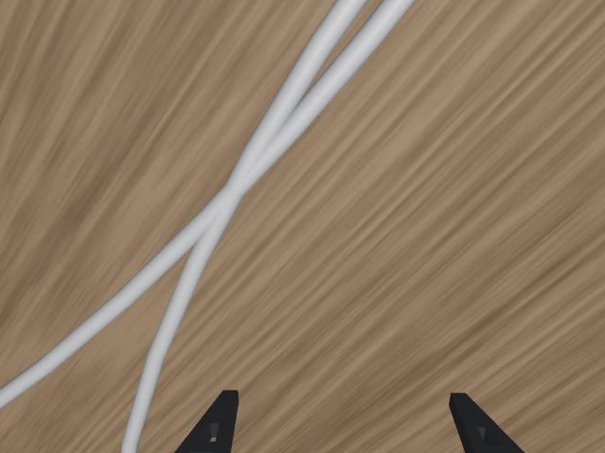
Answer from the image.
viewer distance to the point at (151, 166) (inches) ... 4
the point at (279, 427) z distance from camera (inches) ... 5
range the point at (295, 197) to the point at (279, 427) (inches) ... 3
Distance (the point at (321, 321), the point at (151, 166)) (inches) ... 2
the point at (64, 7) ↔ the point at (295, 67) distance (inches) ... 2
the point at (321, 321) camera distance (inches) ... 5
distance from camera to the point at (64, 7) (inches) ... 4
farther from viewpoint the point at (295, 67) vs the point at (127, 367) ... point at (127, 367)
